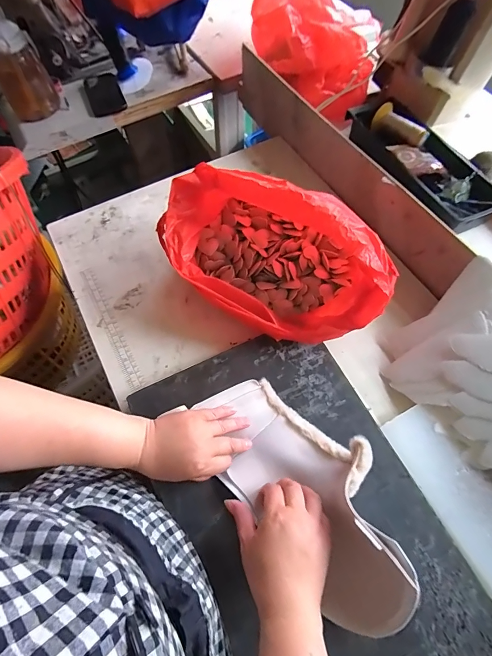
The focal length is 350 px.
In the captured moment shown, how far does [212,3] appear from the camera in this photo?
1003 millimetres

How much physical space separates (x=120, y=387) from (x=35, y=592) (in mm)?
376

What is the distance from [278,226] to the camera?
57.9 centimetres

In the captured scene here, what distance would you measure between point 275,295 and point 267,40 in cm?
65.0

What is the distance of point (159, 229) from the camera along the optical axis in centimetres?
53.2

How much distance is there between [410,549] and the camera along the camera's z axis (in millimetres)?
418

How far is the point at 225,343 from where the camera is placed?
1.867 ft

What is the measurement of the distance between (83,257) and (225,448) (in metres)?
0.452

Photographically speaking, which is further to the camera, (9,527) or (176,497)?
(176,497)

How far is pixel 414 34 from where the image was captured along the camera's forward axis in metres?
0.640

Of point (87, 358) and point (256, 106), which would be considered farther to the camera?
point (87, 358)

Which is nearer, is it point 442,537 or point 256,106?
point 442,537

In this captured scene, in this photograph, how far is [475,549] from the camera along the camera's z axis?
1.381ft

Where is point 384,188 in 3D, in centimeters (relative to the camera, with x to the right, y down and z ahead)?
(22.9, -23.1, 57.9)

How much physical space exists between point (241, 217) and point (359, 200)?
22.0 centimetres

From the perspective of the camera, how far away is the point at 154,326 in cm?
58.5

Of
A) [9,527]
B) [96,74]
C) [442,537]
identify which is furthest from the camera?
[96,74]

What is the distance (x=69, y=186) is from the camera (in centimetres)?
173.9

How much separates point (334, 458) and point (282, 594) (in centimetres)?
16.9

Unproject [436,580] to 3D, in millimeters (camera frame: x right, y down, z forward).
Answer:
(216, 286, 403)

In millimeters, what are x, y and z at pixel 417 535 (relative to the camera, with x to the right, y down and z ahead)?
(205, 248, 424)

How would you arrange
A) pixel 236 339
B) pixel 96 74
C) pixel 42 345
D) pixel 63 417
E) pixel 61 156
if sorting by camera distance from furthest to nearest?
pixel 61 156
pixel 96 74
pixel 42 345
pixel 236 339
pixel 63 417

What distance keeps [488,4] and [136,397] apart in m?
0.854
